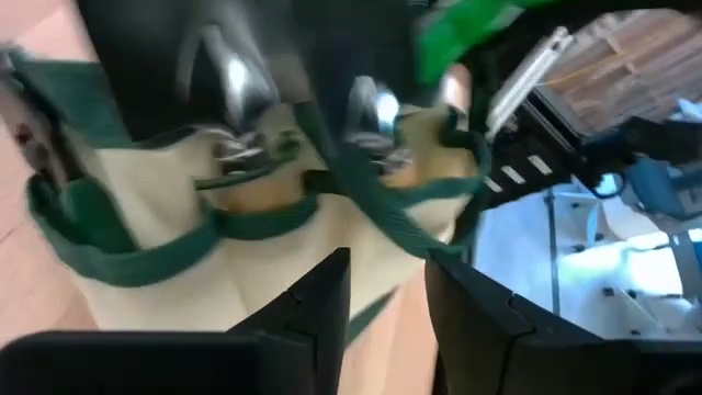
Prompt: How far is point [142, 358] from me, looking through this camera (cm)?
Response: 3.5 cm

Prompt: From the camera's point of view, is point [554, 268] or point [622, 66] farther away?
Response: point [622, 66]

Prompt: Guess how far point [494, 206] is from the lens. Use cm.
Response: 65.4 cm

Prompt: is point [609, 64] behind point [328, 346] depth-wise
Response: yes

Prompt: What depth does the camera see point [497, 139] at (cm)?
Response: 54.8 cm

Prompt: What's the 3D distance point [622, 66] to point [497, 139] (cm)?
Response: 319.8 cm

